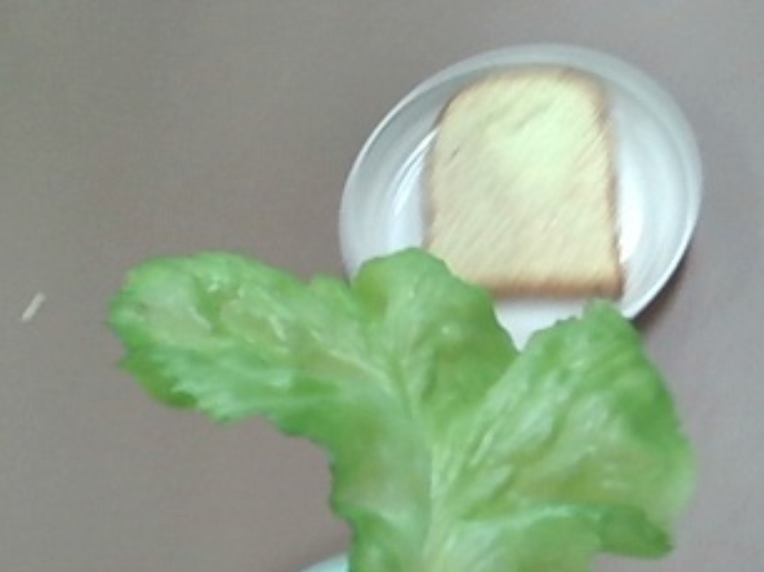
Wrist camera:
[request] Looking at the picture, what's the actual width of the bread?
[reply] 4.3 inches
